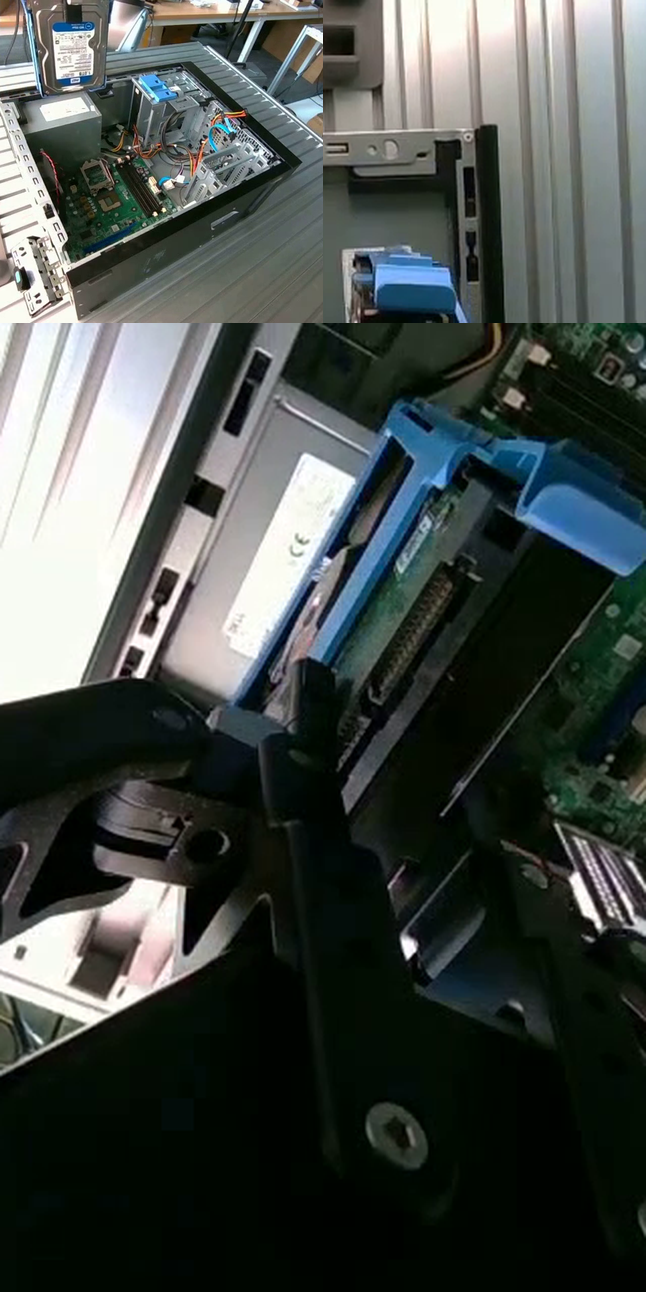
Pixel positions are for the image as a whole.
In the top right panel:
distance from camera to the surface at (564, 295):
496 millimetres
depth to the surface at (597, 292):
502 millimetres
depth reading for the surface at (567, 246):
500 millimetres
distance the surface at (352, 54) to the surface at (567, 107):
182 millimetres
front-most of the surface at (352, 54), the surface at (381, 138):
the surface at (381, 138)
